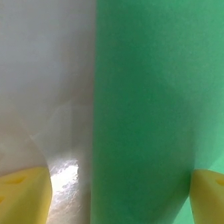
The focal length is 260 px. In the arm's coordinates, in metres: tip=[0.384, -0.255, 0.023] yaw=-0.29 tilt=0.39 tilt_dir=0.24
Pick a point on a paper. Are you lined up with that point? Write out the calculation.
Paper: pixel (196, 43)
Going straight down, the gripper lands at: (118, 176)
Offset right in the picture ≈ 0.027 m
Offset up in the picture ≈ 0.048 m
Picture right, in the arm's axes = (cos(yaw), sin(yaw)) = (cos(-0.29), sin(-0.29)) = (0.958, -0.286)
Picture up, in the arm's axes = (-sin(yaw), cos(yaw)) = (0.286, 0.958)
Move = offset right * picture right + offset up * picture up = 0.027 * (0.958, -0.286) + 0.048 * (0.286, 0.958) = (0.040, 0.038) m
Goal = tip + move = (0.384, -0.255) + (0.040, 0.038) = (0.424, -0.217) m
Distance to move = sqrt(0.040^2 + 0.038^2) = 0.055 m
Lined up (within 0.02 m)? 0.055 >= 0.02, so no
